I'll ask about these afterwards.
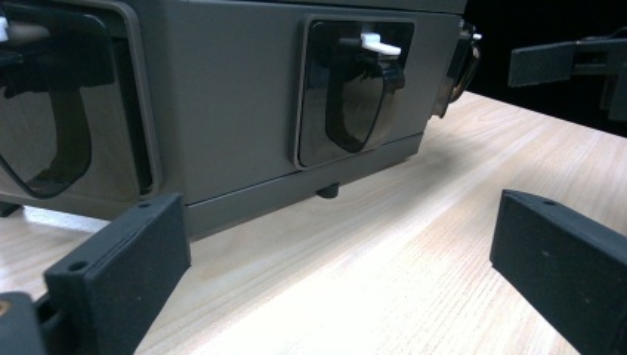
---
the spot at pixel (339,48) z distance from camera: 15 centimetres
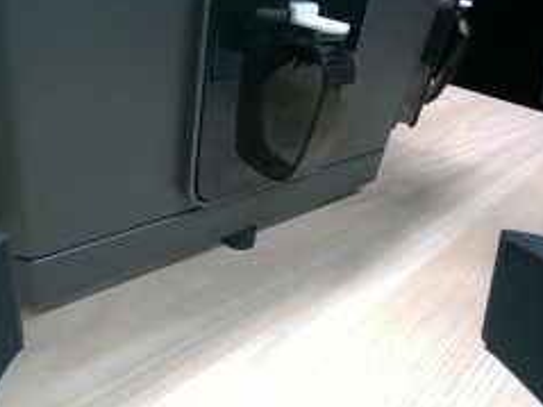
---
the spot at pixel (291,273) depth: 21 centimetres
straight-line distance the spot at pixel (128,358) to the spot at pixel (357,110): 15 centimetres
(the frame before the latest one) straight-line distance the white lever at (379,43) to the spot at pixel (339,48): 2 centimetres
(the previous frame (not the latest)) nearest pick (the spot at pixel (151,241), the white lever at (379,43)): The spot at pixel (151,241)
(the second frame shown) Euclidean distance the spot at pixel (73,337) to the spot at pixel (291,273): 9 centimetres
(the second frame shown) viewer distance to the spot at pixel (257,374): 16 centimetres
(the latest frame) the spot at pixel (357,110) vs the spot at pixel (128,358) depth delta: 8 centimetres
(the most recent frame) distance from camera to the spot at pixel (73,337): 15 centimetres
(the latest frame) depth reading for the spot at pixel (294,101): 17 centimetres
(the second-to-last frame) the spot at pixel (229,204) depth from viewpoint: 16 centimetres
